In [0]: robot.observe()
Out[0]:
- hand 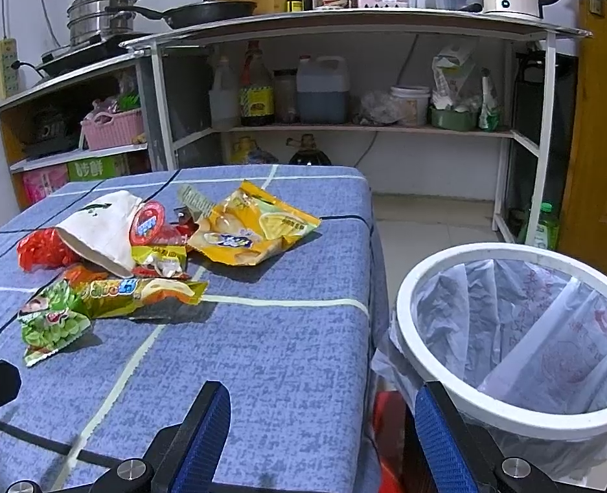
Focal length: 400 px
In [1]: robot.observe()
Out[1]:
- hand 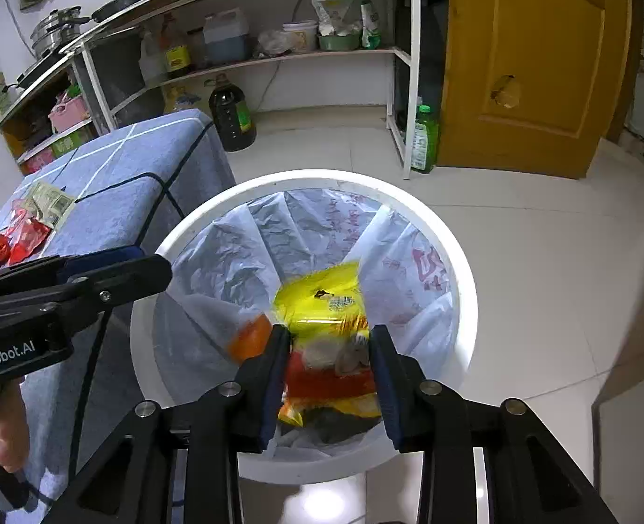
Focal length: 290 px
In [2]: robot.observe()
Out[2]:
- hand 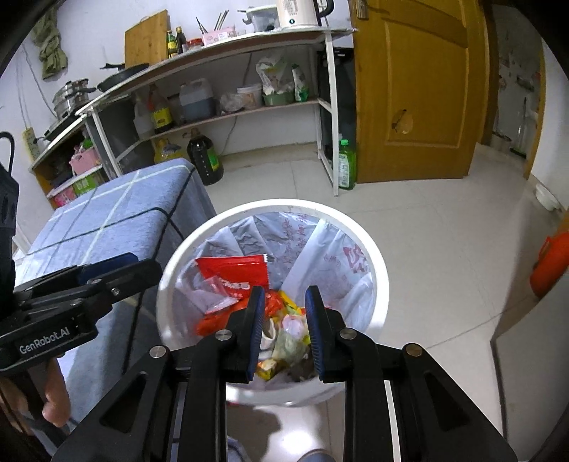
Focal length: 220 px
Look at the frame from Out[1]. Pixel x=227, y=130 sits 106 cm from the camera.
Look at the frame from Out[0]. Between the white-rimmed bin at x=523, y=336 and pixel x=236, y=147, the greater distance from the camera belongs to pixel x=236, y=147.
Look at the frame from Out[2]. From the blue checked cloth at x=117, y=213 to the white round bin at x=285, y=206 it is 30 cm.
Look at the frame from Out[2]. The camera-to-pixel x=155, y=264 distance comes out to 13 cm.
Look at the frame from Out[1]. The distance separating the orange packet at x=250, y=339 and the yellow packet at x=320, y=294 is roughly 14 cm.
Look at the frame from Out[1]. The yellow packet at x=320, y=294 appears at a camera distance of 11 cm.
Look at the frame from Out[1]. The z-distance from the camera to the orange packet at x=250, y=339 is 23 cm.
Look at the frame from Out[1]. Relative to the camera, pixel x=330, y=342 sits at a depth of 10 cm.
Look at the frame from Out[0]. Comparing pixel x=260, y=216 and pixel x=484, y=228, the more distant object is pixel x=484, y=228.
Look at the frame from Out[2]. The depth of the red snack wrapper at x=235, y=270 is 26 cm.
